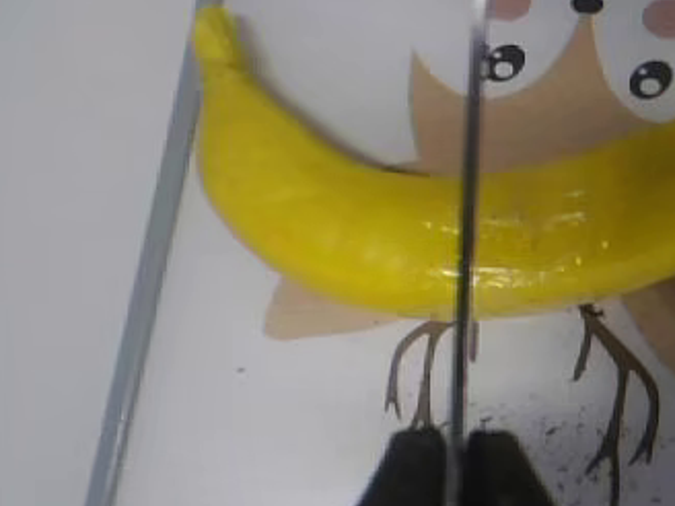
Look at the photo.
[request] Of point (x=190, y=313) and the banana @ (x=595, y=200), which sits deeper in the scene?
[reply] point (x=190, y=313)
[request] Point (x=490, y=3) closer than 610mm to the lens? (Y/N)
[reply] Y.
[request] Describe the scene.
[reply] A yellow banana lies across a white surface printed with a brown cartoon animal that has big eyes and branch-like shapes. A thin metallic strip runs vertically in front of it, rising from between blurry dark fingers at the bottom. A grey edge runs down the left side, with a plain pale area beyond it.
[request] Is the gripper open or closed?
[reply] The gripper looks nearly closed, with its dark fingers on either side of a thin metallic strip.
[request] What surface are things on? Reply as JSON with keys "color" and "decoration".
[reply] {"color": "white", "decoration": "brown cartoon animal print"}
